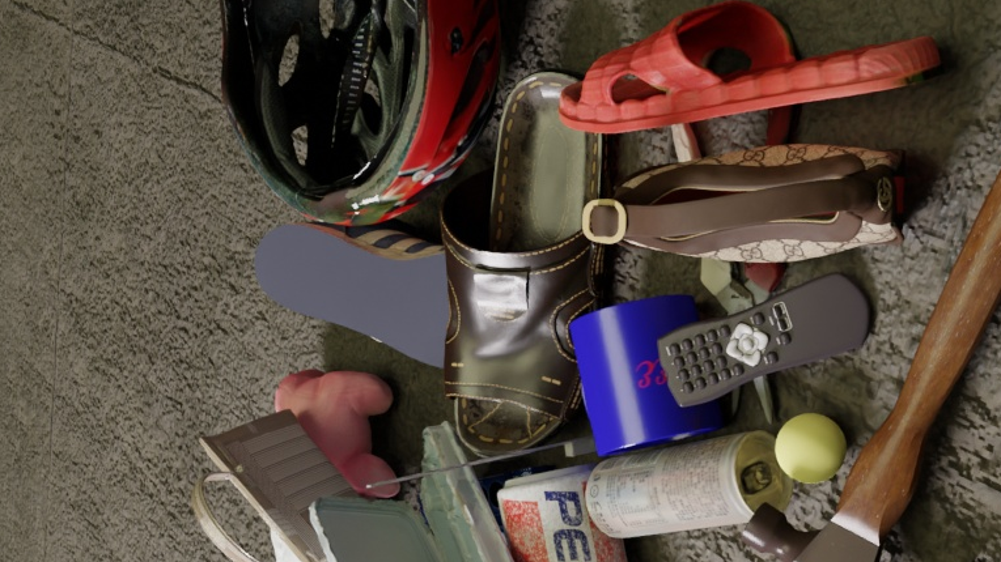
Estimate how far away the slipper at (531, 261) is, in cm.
79.7
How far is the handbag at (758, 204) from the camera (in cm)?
62.9
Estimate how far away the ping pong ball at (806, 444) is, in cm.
68.3
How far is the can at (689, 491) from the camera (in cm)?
74.8
